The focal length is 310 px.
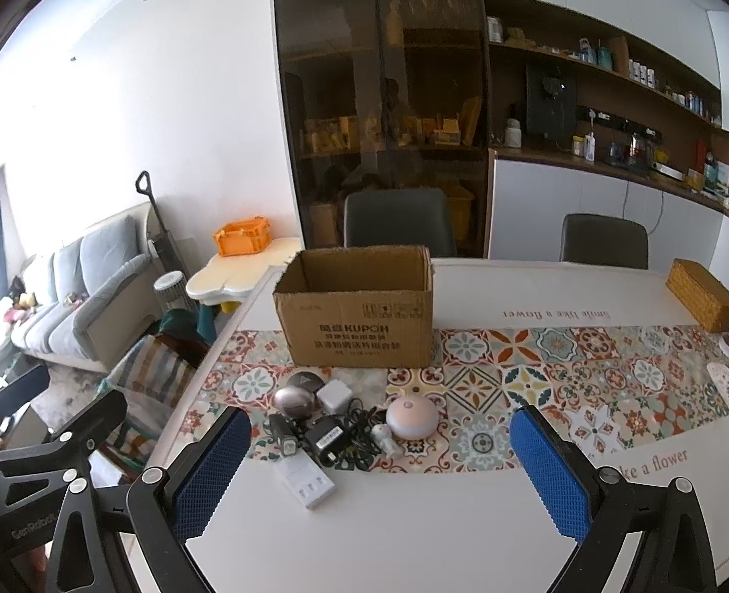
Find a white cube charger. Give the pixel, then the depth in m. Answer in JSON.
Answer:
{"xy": [337, 395], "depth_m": 0.422}

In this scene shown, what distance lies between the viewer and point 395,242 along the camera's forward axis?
1080mm

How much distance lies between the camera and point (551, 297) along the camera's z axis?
61.6 cm

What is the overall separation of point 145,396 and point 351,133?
3.936 ft

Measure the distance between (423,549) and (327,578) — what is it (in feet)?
0.361

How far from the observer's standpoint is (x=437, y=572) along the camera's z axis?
223mm

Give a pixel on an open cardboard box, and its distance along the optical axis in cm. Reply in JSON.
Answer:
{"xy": [358, 308], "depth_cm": 42.7}

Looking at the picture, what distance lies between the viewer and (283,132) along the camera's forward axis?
3.793ft

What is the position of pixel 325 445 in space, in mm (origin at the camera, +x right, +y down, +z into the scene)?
(-51, 182, 352)

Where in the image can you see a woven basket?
[702,295]

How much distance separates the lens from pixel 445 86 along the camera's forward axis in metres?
1.157

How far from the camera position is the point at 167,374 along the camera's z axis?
536 mm

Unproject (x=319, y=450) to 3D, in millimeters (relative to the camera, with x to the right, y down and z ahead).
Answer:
(-57, 188, 348)

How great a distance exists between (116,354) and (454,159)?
7.036ft

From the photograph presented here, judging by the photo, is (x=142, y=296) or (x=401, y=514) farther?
(x=142, y=296)

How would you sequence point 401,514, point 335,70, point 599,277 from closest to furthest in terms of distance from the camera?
point 401,514
point 599,277
point 335,70

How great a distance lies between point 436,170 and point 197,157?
1397 millimetres

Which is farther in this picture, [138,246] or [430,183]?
[138,246]

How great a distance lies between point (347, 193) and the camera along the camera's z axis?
4.492 feet

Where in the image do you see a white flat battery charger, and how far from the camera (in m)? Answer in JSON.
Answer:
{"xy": [305, 486], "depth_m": 0.317}

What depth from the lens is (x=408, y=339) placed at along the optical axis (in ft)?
1.473

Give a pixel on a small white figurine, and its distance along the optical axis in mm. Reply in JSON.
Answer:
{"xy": [387, 440], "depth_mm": 357}
